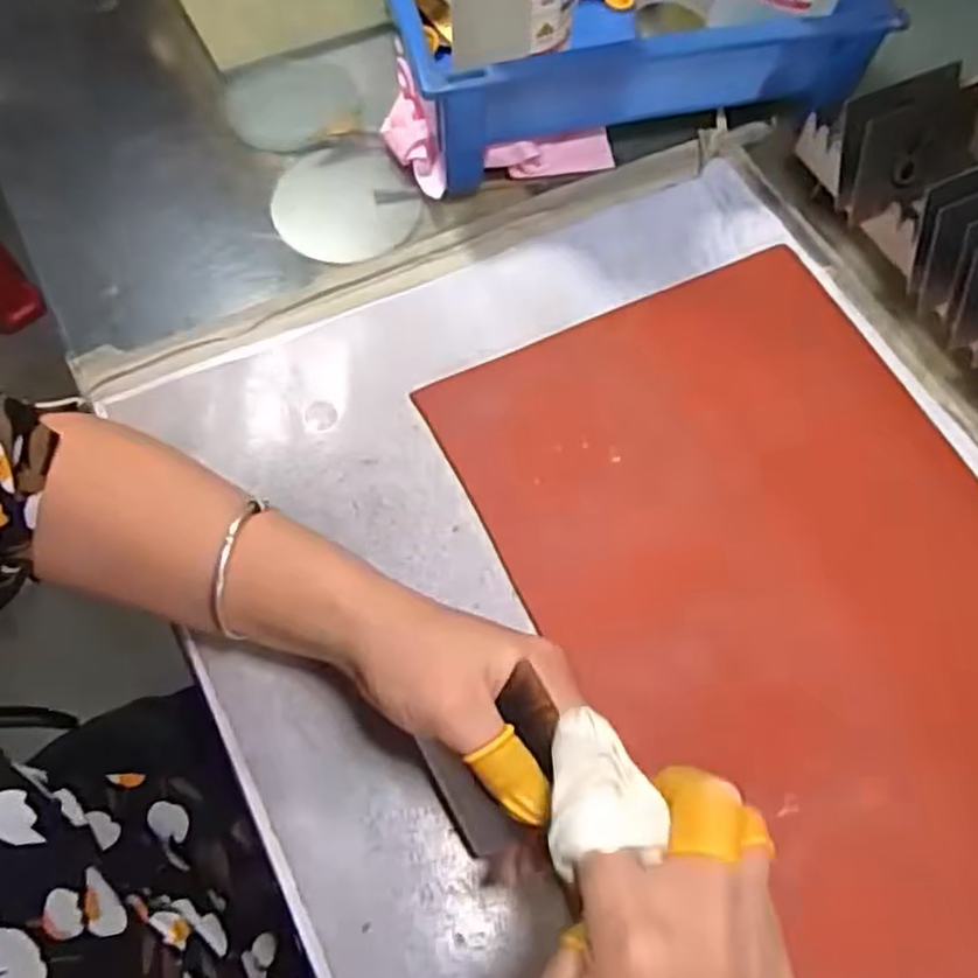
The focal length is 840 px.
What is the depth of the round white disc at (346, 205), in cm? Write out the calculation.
Opposite edges: (270, 205), (423, 205)
Physical span ≈ 9.9 cm
Span in pixels = 423 - 270 = 153 px
Distance = focal length · physical span / span in pixels = 840 · 9.9 / 153 = 54.4 cm
